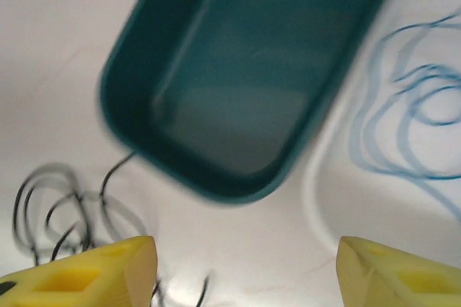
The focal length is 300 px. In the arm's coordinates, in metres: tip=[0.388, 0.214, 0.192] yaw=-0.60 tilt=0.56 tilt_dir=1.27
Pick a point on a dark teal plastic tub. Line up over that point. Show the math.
Dark teal plastic tub: pixel (231, 58)
Going straight down, the gripper lands at: (281, 195)
Error right in the image ~ -0.044 m
Error up in the image ~ 0.123 m
Image right, in the arm's axes = (cos(yaw), sin(yaw)) = (cos(-0.60), sin(-0.60)) = (0.825, -0.565)
Image up, in the arm's axes = (-sin(yaw), cos(yaw)) = (0.565, 0.825)
Move = error right * image right + error up * image up = -0.044 * (0.825, -0.565) + 0.123 * (0.565, 0.825) = (0.033, 0.126) m
Target = tip + move = (0.388, 0.214) + (0.033, 0.126) = (0.421, 0.340) m
Distance to move = sqrt(0.033**2 + 0.126**2) = 0.130 m
Lined up already (within 0.02 m)? 0.130 >= 0.02, so no
